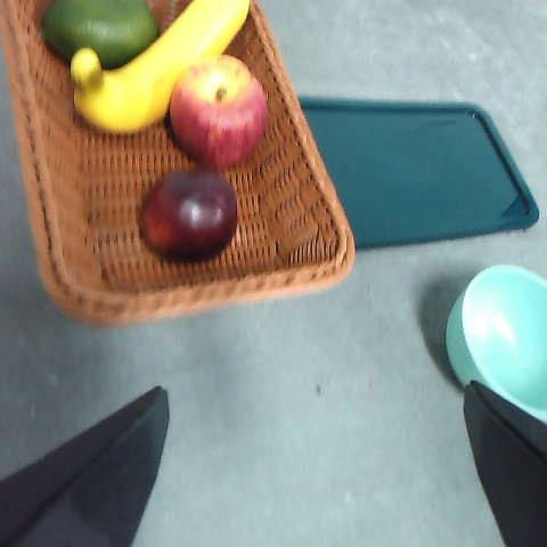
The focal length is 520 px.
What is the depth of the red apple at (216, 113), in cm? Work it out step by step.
Actual size ≈ 7.2 cm
Endpoints: (183, 147), (254, 76)
Size in pixels = √((254 − 183)² + (147 − 76)²) = 100 px
Depth = focal length × actual size / size in pixels = 520 × 7.2 / 100 = 37.4 cm
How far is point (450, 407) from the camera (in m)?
0.410
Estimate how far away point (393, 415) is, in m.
0.387
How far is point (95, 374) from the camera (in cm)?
32.2
